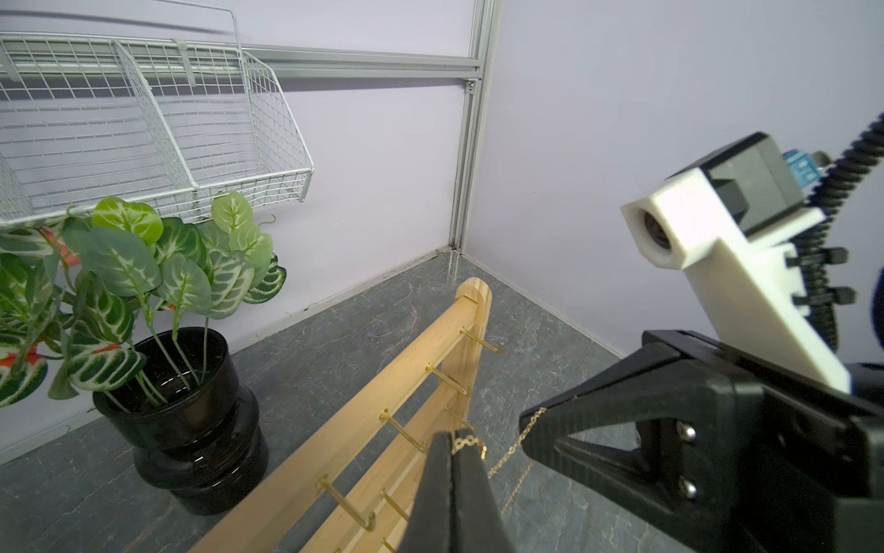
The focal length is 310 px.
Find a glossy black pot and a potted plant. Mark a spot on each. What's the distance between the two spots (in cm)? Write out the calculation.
Glossy black pot: at (198, 440), depth: about 29.6 cm
Potted plant: at (164, 385), depth: about 29.6 cm
Offset in the image plane: about 5.9 cm
Depth offset = 29.6 - 29.6 = 0.0 cm
Total distance = sqrt(offset in the image plane^2 + depth offset^2) = sqrt(5.9^2 + 0.0^2) = 5.9 cm
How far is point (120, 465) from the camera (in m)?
0.369
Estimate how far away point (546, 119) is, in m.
0.618
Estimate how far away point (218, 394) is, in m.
0.280
